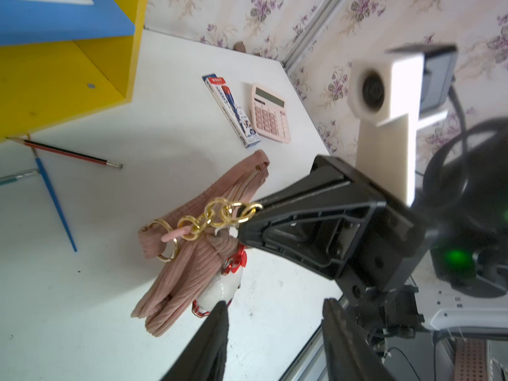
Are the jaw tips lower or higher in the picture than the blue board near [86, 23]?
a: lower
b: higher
a: lower
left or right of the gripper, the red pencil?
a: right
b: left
b: left
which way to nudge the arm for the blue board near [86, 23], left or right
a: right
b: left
b: left
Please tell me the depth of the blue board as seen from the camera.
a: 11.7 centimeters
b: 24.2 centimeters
b: 24.2 centimeters
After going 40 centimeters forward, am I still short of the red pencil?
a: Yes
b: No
b: No
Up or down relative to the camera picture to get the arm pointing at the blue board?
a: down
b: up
b: up
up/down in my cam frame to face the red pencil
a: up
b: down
a: up
